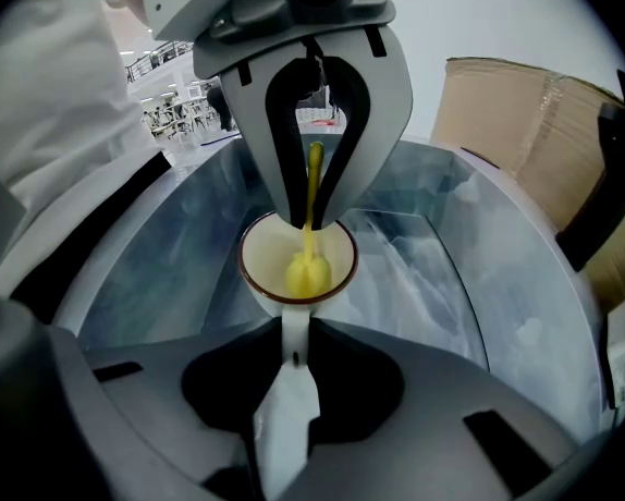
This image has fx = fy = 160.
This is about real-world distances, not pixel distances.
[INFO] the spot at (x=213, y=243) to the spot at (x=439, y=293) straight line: 29.8 cm
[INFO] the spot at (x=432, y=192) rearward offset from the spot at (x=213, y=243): 7.9 cm
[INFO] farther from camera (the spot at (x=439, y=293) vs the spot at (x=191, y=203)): the spot at (x=439, y=293)
